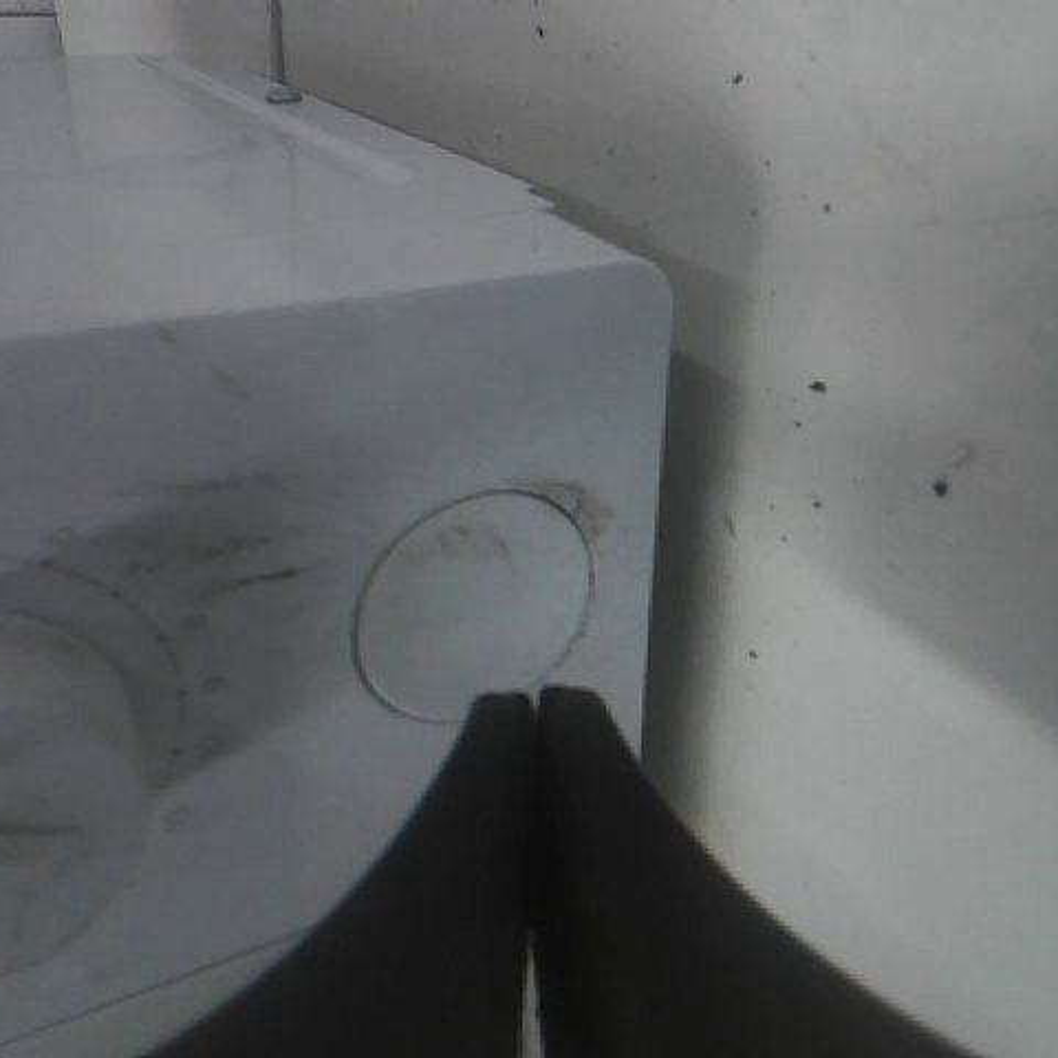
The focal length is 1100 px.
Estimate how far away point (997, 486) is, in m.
0.128
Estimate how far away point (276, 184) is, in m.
0.183
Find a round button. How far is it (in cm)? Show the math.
Location: (474, 602)
Edges: (353, 654), (591, 550)
Size in pixels = sqrt((591 - 353)^2 + (654 - 550)^2) = 260 px
Actual size ≈ 3.7 cm
Distance = focal length * actual size / size in pixels = 1100 * 3.7 / 260 = 15.7 cm
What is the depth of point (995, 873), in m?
0.140
